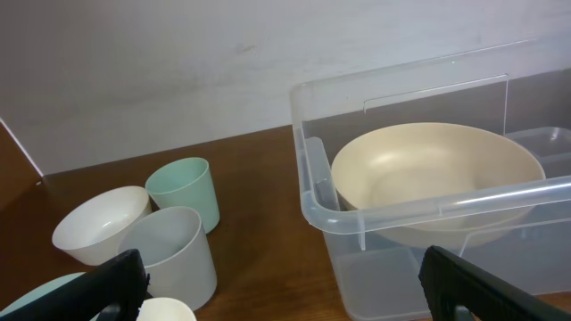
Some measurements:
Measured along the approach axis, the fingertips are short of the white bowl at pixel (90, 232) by 10 inches.
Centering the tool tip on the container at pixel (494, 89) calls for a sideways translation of 11 inches to the right.
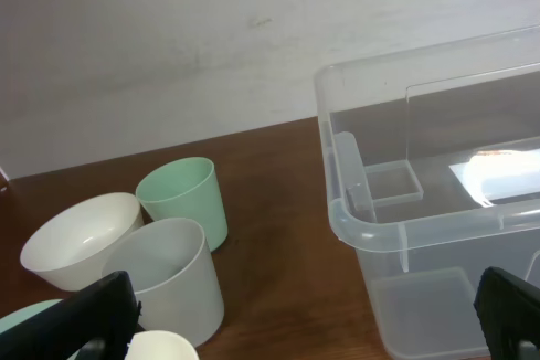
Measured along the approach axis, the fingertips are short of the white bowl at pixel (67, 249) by 10 inches.
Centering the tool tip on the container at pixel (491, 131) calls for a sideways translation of 8 inches to the right.
